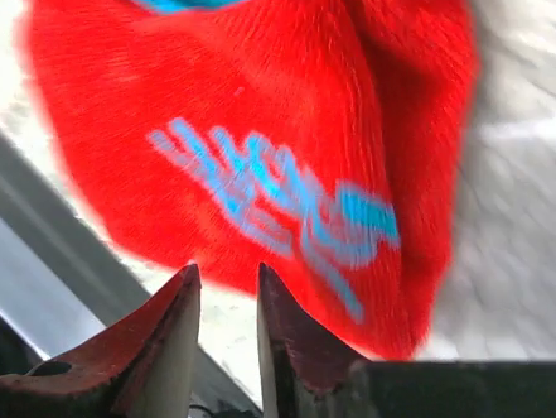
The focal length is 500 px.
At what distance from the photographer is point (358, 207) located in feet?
0.406

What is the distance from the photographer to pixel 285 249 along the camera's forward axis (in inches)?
6.08

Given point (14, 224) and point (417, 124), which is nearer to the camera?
point (417, 124)

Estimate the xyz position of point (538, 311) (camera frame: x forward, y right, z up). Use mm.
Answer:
(137, 70, -28)

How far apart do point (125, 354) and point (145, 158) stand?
3.87 inches

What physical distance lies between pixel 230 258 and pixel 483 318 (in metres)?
0.084

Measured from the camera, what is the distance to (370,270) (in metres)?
0.134

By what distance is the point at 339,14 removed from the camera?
0.100m

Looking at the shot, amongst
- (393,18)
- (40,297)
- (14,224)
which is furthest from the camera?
(40,297)

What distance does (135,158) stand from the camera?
170 millimetres

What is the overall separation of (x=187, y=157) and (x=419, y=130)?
0.252ft

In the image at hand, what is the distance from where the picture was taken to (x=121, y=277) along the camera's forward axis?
0.304 meters

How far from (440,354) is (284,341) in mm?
103

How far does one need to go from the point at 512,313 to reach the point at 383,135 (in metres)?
0.068

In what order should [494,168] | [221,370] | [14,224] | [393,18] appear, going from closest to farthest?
[393,18], [494,168], [221,370], [14,224]

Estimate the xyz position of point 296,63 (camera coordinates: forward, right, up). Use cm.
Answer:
(10.8, 0.4, 3.1)

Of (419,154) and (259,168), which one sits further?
(259,168)

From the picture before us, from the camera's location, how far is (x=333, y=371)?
0.074 meters

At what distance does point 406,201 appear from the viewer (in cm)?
12.4

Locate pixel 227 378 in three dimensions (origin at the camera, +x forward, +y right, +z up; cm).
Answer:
(30.8, -3.2, -10.6)

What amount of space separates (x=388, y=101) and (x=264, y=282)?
55mm

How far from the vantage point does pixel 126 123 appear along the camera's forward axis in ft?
0.527
